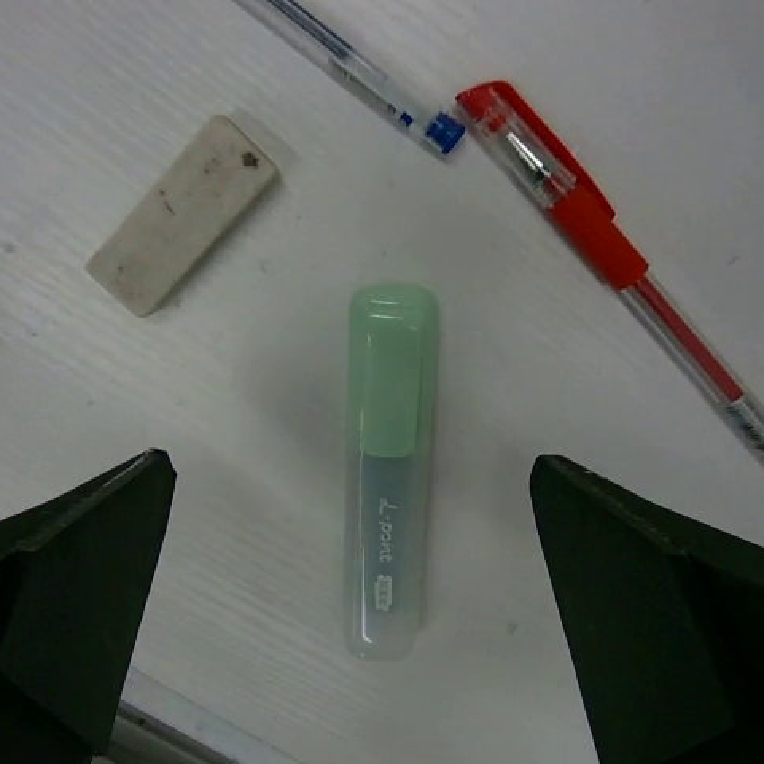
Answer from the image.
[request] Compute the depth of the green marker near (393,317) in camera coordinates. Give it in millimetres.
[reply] Roughly 174 millimetres
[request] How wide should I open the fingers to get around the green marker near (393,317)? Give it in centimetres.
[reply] Roughly 2.4 centimetres
